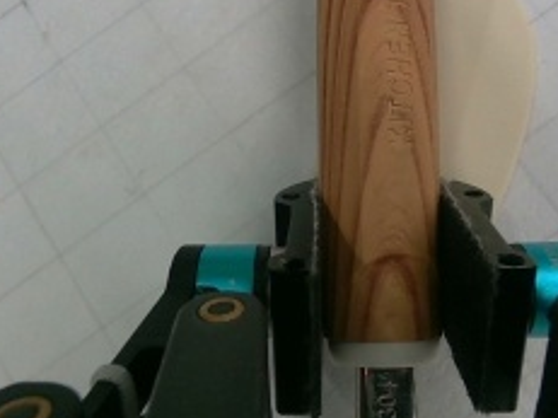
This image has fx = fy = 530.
[INFO] the point at column 522, row 317 range from camera: 2.6 inches
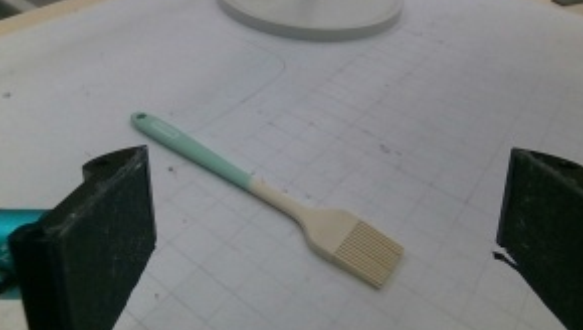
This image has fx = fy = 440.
[INFO] the point at column 284, row 53 range from camera: 15.5 inches
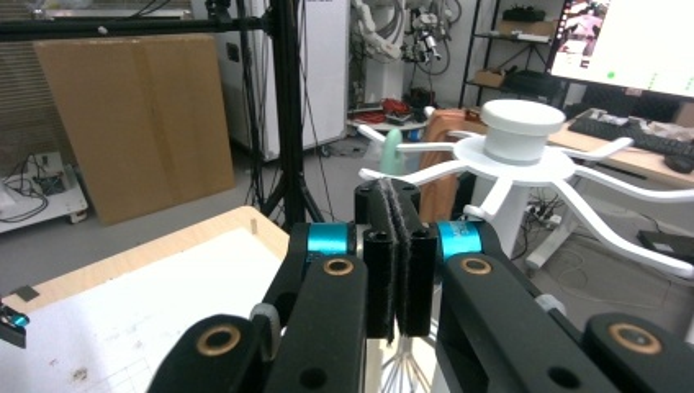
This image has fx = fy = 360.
[INFO] the point at column 228, row 94 range from camera: 93.1 inches
